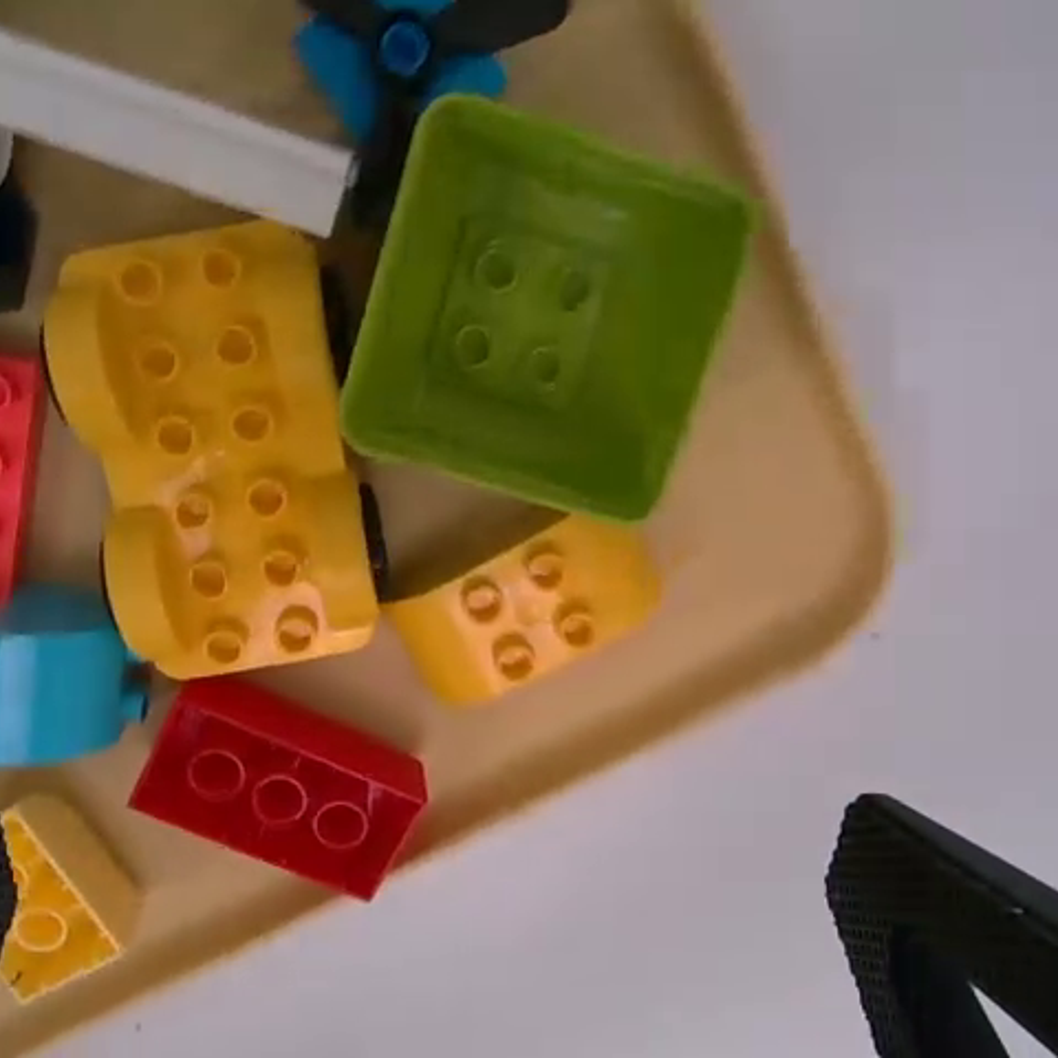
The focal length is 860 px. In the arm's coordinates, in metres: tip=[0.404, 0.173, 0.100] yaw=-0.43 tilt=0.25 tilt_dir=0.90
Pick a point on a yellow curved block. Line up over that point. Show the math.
Yellow curved block: at (530, 605)
Spot straight below the gripper: (394, 581)
Error right in the image ≈ 0.031 m
Error up in the image ≈ -0.005 m
Image right, in the arm's axes = (cos(yaw), sin(yaw)) = (cos(-0.43), sin(-0.43)) = (0.909, -0.417)
Image up, in the arm's axes = (-sin(yaw), cos(yaw)) = (0.417, 0.909)
Move = error right · image right + error up · image up = 0.031 · (0.909, -0.417) + (-0.005) · (0.417, 0.909) = (0.026, -0.017) m
Goal = tip + move = (0.404, 0.173) + (0.026, -0.017) = (0.430, 0.156) m
Distance to move = √(0.026² + (-0.017)²) = 0.031 m
Lined up before the move (within 0.02 m)? 0.031 ≥ 0.02, so no
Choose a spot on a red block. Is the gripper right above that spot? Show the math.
Red block: at (281, 790)
Spot straight below the gripper: (394, 581)
Error right in the image ≈ -0.029 m
Error up in the image ≈ -0.050 m
Image right, in the arm's axes = (cos(yaw), sin(yaw)) = (cos(-0.43), sin(-0.43)) = (0.909, -0.417)
Image up, in the arm's axes = (-sin(yaw), cos(yaw)) = (0.417, 0.909)
Move = error right · image right + error up · image up = -0.029 · (0.909, -0.417) + (-0.050) · (0.417, 0.909) = (-0.047, -0.033) m
Goal = tip + move = (0.404, 0.173) + (-0.047, -0.033) = (0.357, 0.140) m
Distance to move = √((-0.047)² + (-0.033)²) = 0.057 m
Lined up (within 0.02 m)? 0.057 ≥ 0.02, so no
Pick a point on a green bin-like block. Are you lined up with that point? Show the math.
Green bin-like block: at (552, 305)
Spot straight below the gripper: (394, 581)
Error right in the image ≈ 0.033 m
Error up in the image ≈ 0.062 m
Image right, in the arm's axes = (cos(yaw), sin(yaw)) = (cos(-0.43), sin(-0.43)) = (0.909, -0.417)
Image up, in the arm's axes = (-sin(yaw), cos(yaw)) = (0.417, 0.909)
Move = error right · image right + error up · image up = 0.033 · (0.909, -0.417) + 0.062 · (0.417, 0.909) = (0.056, 0.043) m
Goal = tip + move = (0.404, 0.173) + (0.056, 0.043) = (0.460, 0.216) m
Distance to move = √(0.056² + 0.043²) = 0.071 m
Lined up (within 0.02 m)? 0.071 ≥ 0.02, so no
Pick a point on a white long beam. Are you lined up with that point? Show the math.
White long beam: at (84, 106)
Spot straight below the gripper: (394, 581)
Error right in the image ≈ -0.053 m
Error up in the image ≈ 0.096 m
Image right, in the arm's axes = (cos(yaw), sin(yaw)) = (cos(-0.43), sin(-0.43)) = (0.909, -0.417)
Image up, in the arm's axes = (-sin(yaw), cos(yaw)) = (0.417, 0.909)
Move = error right · image right + error up · image up = -0.053 · (0.909, -0.417) + 0.096 · (0.417, 0.909) = (-0.008, 0.109) m
Goal = tip + move = (0.404, 0.173) + (-0.008, 0.109) = (0.396, 0.282) m
Distance to move = √((-0.008)² + 0.109²) = 0.109 m
Lined up (within 0.02 m)? 0.109 ≥ 0.02, so no
